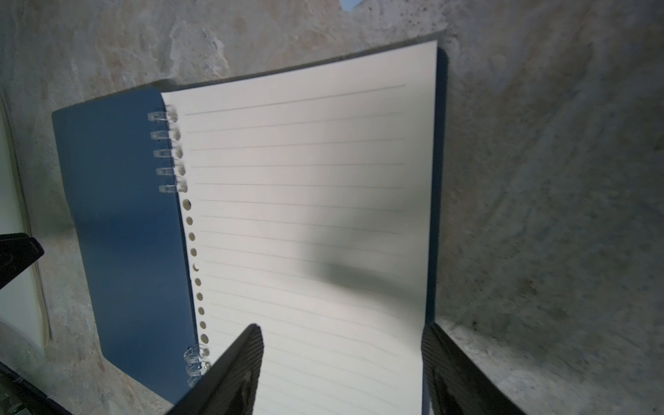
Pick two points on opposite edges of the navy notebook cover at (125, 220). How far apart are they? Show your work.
True span ≈ 22.5 cm
Opposite edges: (105, 97), (155, 392)
Apparent span = sqrt((155 - 105)^2 + (392 - 97)^2) = 299 px
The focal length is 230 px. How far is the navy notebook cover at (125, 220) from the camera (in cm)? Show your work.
Depth = focal length * true span / apparent span = 230 * 22.5 / 299 = 17.3 cm
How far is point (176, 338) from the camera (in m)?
0.178
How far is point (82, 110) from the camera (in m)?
0.176
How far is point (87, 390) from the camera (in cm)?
25.4
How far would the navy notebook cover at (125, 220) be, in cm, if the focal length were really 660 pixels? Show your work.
Depth = focal length * true span / apparent span = 660 * 22.5 / 299 = 49.7 cm
